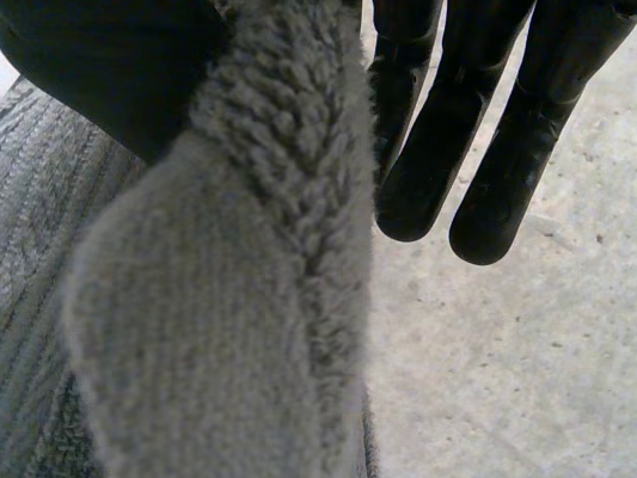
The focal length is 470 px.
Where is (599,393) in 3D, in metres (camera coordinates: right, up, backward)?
(0.356, -0.196, -0.573)

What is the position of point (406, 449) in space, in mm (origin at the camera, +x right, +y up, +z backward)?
(118, -282, -615)

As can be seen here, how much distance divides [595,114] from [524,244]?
0.207m

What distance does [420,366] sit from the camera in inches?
24.77

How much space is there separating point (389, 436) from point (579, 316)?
29.7 cm

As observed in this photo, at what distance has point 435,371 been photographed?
62.4 cm

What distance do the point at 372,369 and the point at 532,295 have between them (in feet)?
0.778

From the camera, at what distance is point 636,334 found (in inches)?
22.63

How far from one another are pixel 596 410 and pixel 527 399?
3.30 inches

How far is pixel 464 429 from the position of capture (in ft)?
1.978

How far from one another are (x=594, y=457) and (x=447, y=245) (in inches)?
12.71

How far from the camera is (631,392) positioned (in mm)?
565

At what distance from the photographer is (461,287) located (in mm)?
634

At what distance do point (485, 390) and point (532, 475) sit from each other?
0.117m

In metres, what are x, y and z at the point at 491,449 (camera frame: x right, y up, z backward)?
(0.225, -0.273, -0.591)

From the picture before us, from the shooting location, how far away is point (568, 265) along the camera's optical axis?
0.607 meters

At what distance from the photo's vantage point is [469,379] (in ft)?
2.008

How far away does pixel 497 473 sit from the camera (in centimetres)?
58.5
